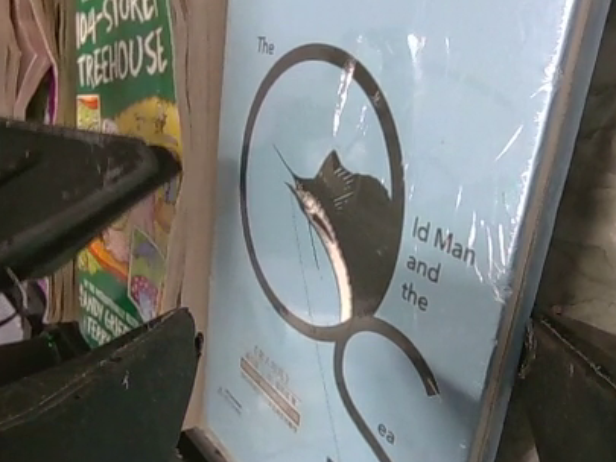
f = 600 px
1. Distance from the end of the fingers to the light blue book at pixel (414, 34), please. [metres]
About 0.073 m.
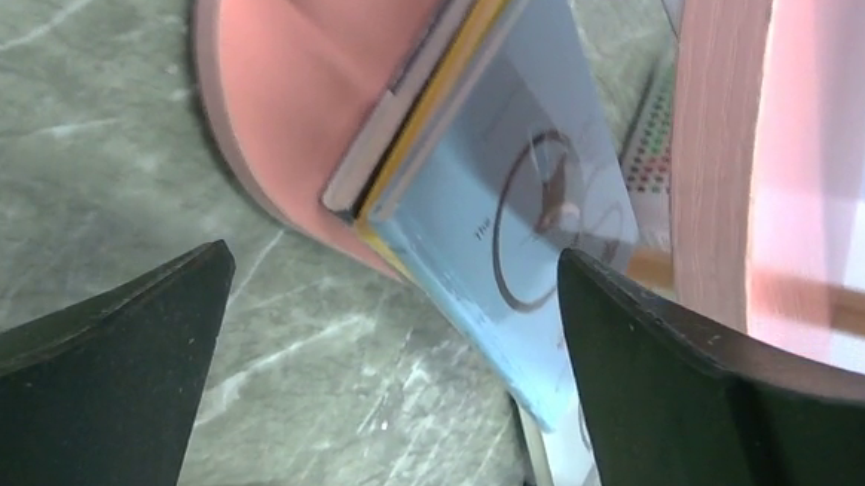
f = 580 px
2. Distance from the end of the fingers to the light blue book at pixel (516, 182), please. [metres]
About 0.127 m.
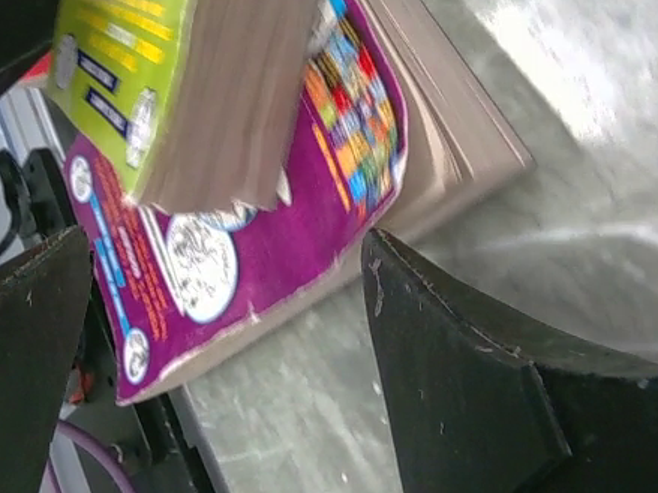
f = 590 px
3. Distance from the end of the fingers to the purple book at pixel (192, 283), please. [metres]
About 0.082 m.
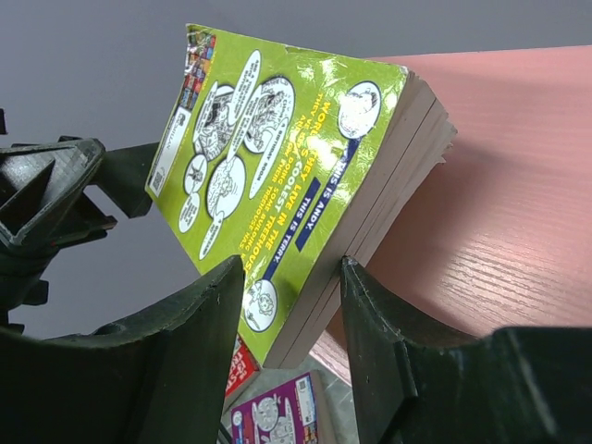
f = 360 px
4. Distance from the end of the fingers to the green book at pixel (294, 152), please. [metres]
About 0.049 m.
